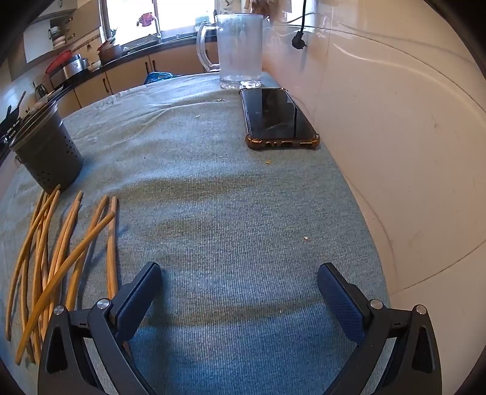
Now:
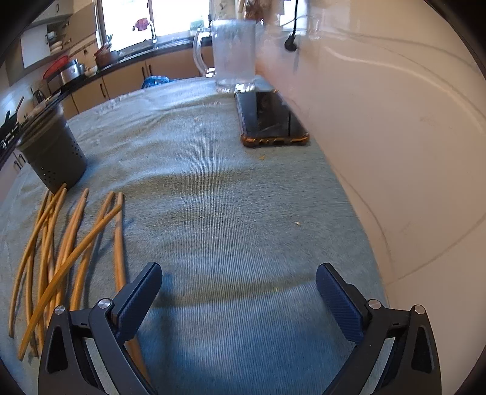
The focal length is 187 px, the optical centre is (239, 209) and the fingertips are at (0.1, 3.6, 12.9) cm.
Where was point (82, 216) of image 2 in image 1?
[76, 221]
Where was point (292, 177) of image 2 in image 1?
[300, 185]
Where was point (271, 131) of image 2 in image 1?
[276, 130]
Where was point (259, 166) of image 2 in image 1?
[265, 171]
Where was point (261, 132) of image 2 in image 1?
[265, 132]
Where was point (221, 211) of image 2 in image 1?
[222, 222]
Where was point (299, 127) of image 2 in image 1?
[306, 128]
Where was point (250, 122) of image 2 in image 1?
[255, 121]
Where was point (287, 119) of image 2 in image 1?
[293, 117]
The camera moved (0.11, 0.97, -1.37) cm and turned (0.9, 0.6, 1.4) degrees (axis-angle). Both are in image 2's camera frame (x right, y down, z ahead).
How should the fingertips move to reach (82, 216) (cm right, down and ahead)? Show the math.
Match in image 1: (76, 221)
Lens distortion: too large to triangulate
Depth ~ 13.7 cm
Right of the camera ~ -15.6 cm
Down from the camera ~ 0.7 cm
Offset = (right, down, depth) - fingertips = (-15.6, 0.7, 13.7) - (0.1, 3.6, 12.9) = (-15.7, -2.9, 0.8) cm
Between the fingers? no
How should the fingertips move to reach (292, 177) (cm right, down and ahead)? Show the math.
Match in image 1: (300, 185)
Lens distortion: small
With the camera's turn undone = (300, 185) rotated by (-0.9, -0.6, -1.4) degrees = (297, 187)
Disparity in y = 187 - 177 = 10 px
Pixels from centre = 187 - 209 = -22 px
Depth = (focal length * move down - pixels from centre * move ahead) / disparity = (187 * 0.97 - (-22) * (-1.37)) / 10 = (181.39 - 30.14) / 10 = 151.25 / 10 = 15.1 cm
Right of the camera ~ 4.4 cm
Down from the camera ~ -2.7 cm
Offset = (right, down, depth) - fingertips = (4.4, -2.7, 15.1) - (0.1, 3.6, 12.9) = (4.3, -6.3, 2.2) cm
Between the fingers? no
